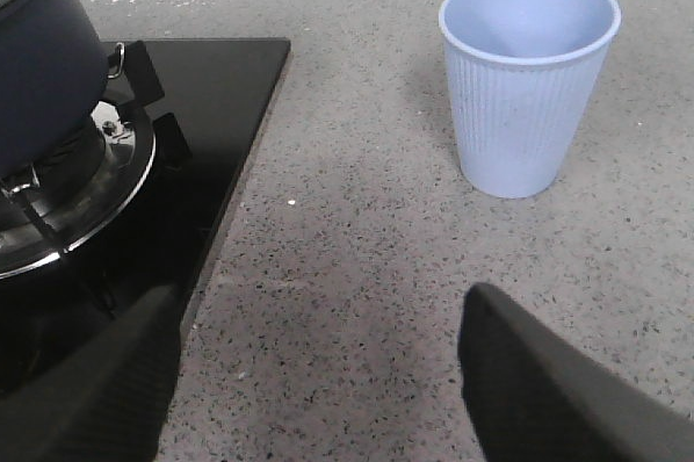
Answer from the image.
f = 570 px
lateral/vertical alignment correction for the pot at [29, 64]
A: left: 6 in, then up: 1 in B: left: 6 in, then down: 1 in C: right: 6 in, then up: 1 in D: right: 6 in, then down: 1 in
A

lateral/vertical alignment correction for the light-blue ribbed cup at [527, 33]
A: left: 4 in, then up: 1 in B: right: 4 in, then up: 1 in C: right: 4 in, then down: 1 in D: left: 4 in, then down: 1 in
B

how far forward along the gripper's pointing direction is the light-blue ribbed cup at [527, 33] relative to the finger tips
A: 13 in B: 8 in C: 32 in D: 20 in
B

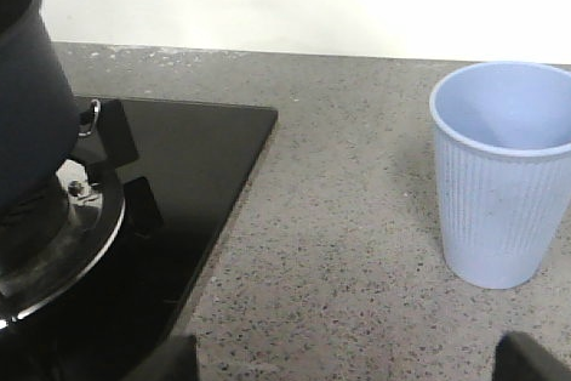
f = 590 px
lateral/vertical alignment correction for the light-blue ribbed cup at [521, 125]
A: left: 4 in, then up: 0 in B: right: 4 in, then up: 0 in
B

lateral/vertical alignment correction for the pot at [17, 106]
A: right: 6 in, then up: 1 in B: left: 6 in, then up: 1 in
B

how far forward along the gripper's pointing direction is the pot at [17, 106] relative to the finger tips
A: 4 in B: 15 in C: 8 in
C

